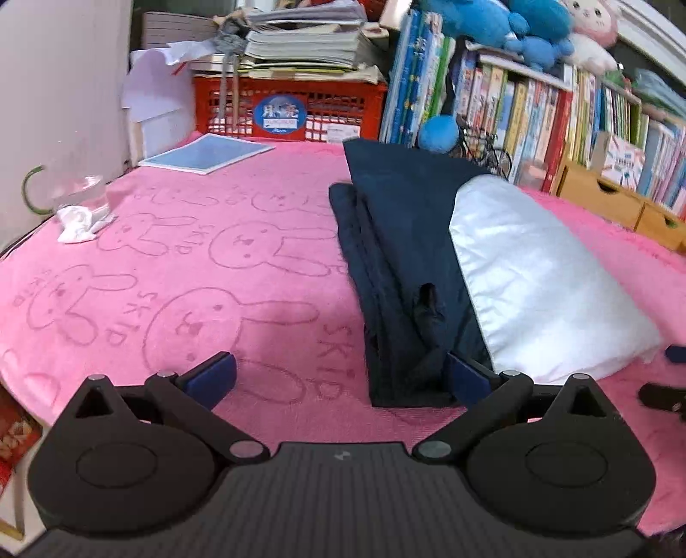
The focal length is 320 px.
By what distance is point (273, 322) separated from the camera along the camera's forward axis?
18.7 centimetres

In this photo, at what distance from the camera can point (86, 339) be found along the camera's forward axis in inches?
5.87

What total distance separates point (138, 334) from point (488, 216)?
260 mm

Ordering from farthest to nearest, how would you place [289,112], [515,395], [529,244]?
1. [289,112]
2. [529,244]
3. [515,395]

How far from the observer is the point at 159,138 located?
457 millimetres

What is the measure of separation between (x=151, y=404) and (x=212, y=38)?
0.67 m

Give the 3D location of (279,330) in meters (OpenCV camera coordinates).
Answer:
(-0.036, 0.031, 0.182)

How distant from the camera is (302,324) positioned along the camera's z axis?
189mm

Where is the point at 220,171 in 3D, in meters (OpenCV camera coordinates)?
(-0.164, -0.142, 0.394)

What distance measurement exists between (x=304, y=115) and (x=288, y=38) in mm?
147

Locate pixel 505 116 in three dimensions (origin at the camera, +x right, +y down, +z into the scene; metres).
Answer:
(0.312, -0.306, 0.497)

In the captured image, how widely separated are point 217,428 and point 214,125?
62.6 cm

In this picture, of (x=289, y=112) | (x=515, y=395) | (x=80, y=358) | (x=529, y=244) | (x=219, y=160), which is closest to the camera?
(x=515, y=395)

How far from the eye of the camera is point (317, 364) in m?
0.17

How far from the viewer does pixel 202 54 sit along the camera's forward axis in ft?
1.38

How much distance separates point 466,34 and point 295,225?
0.48 meters

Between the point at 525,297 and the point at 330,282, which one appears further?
the point at 330,282

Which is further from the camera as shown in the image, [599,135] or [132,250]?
[599,135]

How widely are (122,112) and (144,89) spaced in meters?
0.06

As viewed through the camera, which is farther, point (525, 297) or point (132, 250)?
point (132, 250)

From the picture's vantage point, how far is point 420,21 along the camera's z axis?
15.66 inches

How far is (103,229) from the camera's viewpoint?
0.826 feet

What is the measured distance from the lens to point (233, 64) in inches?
17.46
